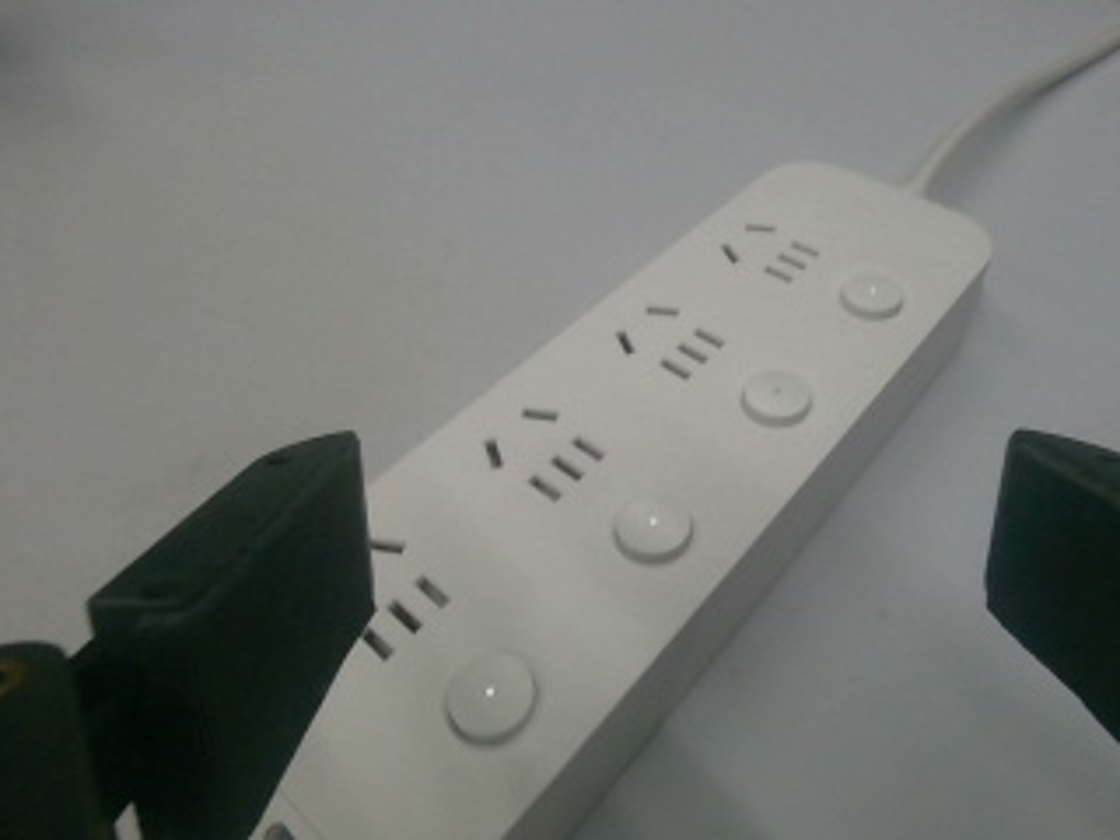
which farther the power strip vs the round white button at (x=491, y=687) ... The power strip.
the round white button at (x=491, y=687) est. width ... 0.014m.
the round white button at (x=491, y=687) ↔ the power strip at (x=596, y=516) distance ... 0.038m.
